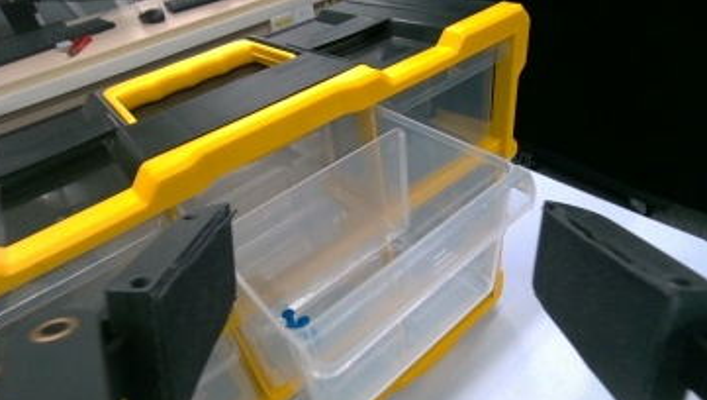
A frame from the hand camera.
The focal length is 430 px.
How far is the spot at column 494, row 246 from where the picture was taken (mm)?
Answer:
204 millimeters
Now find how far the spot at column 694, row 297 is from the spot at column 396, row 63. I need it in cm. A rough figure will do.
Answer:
21 centimeters
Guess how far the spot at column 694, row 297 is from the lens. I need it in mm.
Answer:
63 millimeters
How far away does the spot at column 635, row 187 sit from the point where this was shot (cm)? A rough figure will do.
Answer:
118 centimeters
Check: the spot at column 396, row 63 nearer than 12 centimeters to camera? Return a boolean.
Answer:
false
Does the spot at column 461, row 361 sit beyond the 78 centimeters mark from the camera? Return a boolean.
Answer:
false
